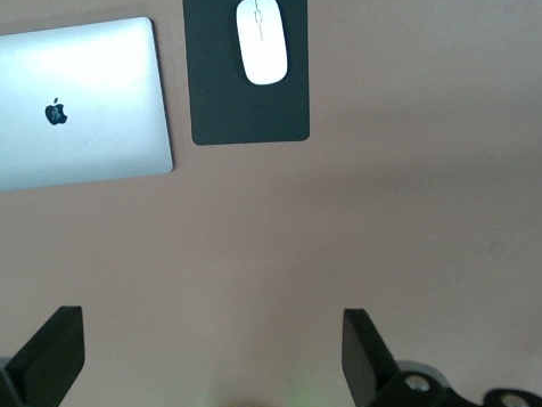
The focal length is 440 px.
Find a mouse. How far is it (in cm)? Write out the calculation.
Location: (261, 31)
Opposite edges: (239, 43), (284, 36)
Size in pixels = √((284 − 239)² + (43 − 36)²) = 46 px
Real size ≈ 5.9 cm
Depth = focal length × real size / size in pixels = 440 × 5.9 / 46 = 56.4 cm
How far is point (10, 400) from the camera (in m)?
0.098
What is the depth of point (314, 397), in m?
0.706
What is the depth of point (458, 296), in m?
0.665
